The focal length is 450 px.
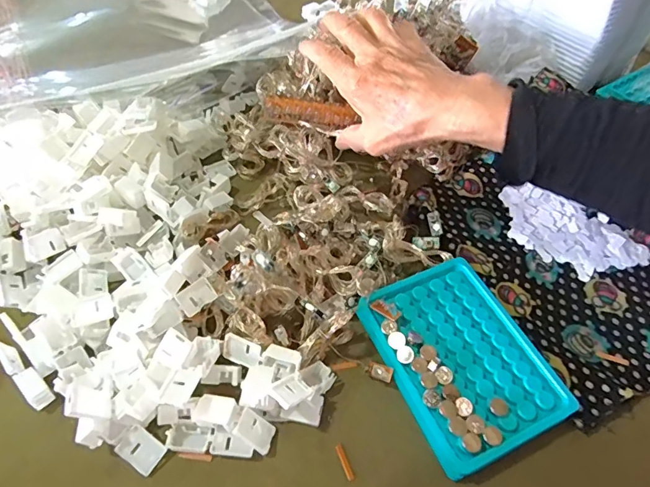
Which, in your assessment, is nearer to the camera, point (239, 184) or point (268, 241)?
point (268, 241)

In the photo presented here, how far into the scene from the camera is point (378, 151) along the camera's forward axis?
1.169 ft

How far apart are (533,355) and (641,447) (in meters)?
0.087

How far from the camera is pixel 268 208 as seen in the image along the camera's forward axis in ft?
1.373

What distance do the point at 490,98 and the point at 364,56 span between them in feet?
0.337

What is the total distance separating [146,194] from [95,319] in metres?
0.111

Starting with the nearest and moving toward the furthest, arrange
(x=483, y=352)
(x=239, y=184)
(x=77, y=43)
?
(x=483, y=352) → (x=239, y=184) → (x=77, y=43)

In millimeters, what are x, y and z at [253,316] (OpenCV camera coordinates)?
(-51, 52, 316)

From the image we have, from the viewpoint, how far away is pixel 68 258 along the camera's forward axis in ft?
1.164

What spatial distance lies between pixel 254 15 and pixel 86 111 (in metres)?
0.332

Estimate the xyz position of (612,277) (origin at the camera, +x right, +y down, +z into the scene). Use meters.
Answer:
(0.241, 0.028, 0.373)

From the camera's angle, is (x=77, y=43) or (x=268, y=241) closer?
(x=268, y=241)

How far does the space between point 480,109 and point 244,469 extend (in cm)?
28.4

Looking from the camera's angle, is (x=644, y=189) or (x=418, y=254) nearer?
(x=644, y=189)

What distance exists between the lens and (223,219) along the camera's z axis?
394mm

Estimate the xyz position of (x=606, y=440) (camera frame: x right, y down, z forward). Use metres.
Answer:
(0.190, 0.132, 0.299)

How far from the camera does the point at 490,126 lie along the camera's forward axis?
11.89 inches

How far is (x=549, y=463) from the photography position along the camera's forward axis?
11.48 inches

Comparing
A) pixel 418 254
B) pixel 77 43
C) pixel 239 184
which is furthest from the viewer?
pixel 77 43

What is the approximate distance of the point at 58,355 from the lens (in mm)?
307

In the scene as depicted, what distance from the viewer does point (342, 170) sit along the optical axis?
0.424m

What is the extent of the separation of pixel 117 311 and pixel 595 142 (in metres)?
0.343

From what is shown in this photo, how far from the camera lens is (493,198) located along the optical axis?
0.422 meters
